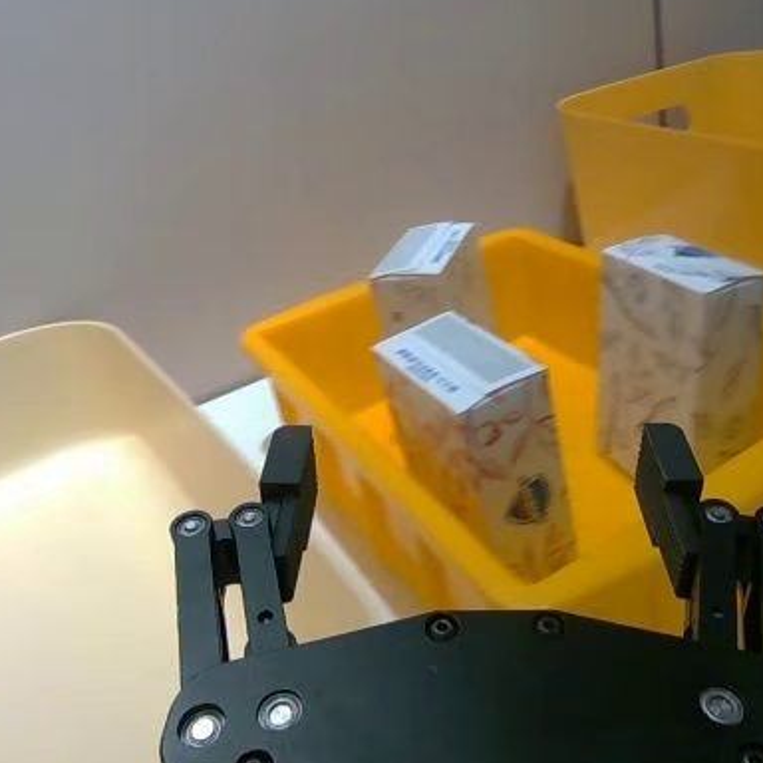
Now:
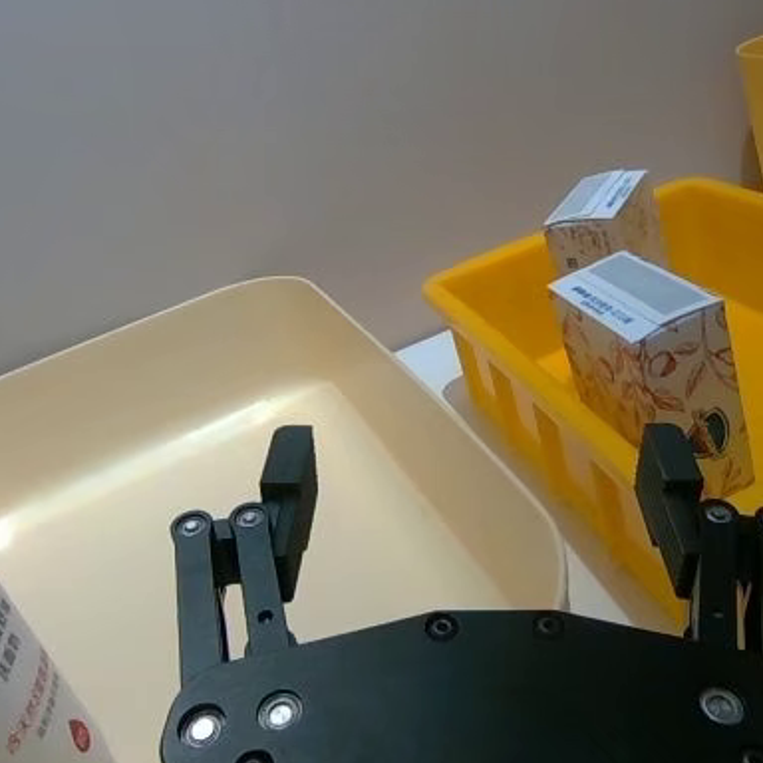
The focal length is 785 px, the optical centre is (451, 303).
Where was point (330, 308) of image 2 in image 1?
[138, 361]
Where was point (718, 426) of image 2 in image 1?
[540, 492]
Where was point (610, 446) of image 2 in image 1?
[433, 516]
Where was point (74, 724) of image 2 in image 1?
out of view
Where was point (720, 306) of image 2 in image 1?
[543, 374]
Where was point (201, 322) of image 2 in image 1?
out of view
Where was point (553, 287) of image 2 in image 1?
[378, 348]
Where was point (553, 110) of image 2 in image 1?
[381, 154]
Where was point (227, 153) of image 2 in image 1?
[20, 186]
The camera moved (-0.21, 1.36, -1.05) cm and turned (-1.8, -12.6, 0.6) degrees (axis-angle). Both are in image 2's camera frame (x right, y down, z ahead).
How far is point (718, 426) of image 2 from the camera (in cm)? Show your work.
Same point in image 1: (540, 492)
Lens distortion: small
Corrected for the turn = (540, 492) rotated by (1.8, 12.6, -0.6) degrees = (723, 473)
Disparity in y = 473 - 426 = 47 px
Pixels from centre = 473 - 303 = 170 px
Depth = (focal length × move down - pixels from centre × move ahead) / disparity = (785 × 1.36 - 170 × (-1.05)) / 47 = (1067.6 - (-178.5)) / 47 = 1246.1 / 47 = 26.5 cm
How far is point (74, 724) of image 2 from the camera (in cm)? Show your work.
Same point in image 1: out of view, so can't triangulate
Depth by eye ≈ 23.3 cm
